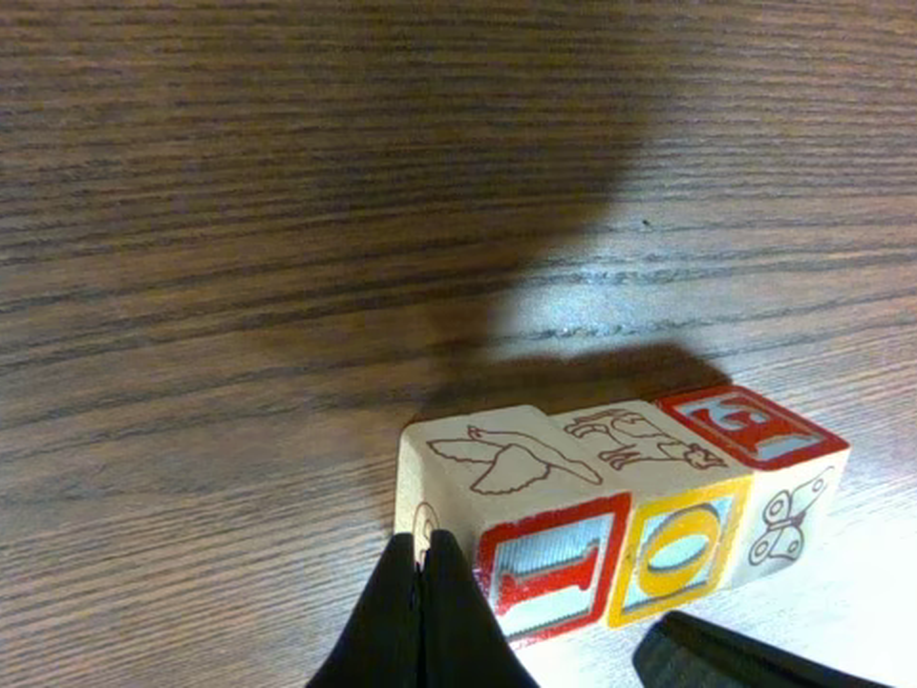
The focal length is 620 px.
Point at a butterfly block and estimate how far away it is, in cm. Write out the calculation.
Pixel: (793, 455)
Endpoints: (738, 387), (800, 556)
Span in the image = sqrt((800 - 738)**2 + (556 - 387)**2) = 180 px
Physical span ~ 3.9 cm
Depth = focal length * physical span / span in the image = 620 * 3.9 / 180 = 13.4 cm
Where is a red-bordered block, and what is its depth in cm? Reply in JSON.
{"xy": [547, 555], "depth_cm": 10.0}
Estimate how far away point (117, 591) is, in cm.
10.4
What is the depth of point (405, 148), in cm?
9.6
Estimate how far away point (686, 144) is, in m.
0.118
